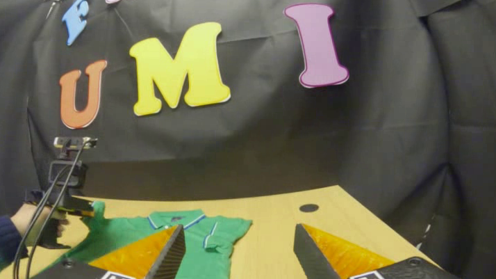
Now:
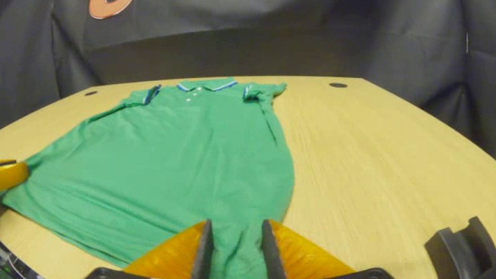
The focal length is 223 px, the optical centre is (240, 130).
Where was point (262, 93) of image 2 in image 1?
[220, 246]
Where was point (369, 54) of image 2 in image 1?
[345, 159]
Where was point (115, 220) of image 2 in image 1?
out of view
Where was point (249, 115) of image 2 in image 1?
[205, 272]
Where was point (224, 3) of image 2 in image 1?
[185, 126]
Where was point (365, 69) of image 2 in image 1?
[341, 174]
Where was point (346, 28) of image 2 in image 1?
[316, 137]
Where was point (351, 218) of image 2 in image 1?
out of view
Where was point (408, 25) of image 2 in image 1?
[384, 117]
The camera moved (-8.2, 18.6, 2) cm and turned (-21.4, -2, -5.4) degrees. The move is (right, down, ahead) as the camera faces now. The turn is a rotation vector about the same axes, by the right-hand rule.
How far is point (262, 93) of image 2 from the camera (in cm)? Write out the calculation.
Match in image 1: (220, 246)
Lens distortion: too large to triangulate
Depth by eye ≈ 45.1 cm
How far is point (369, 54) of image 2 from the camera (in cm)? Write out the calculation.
Match in image 1: (345, 159)
Lens distortion: too large to triangulate
Depth by eye ≈ 61.9 cm
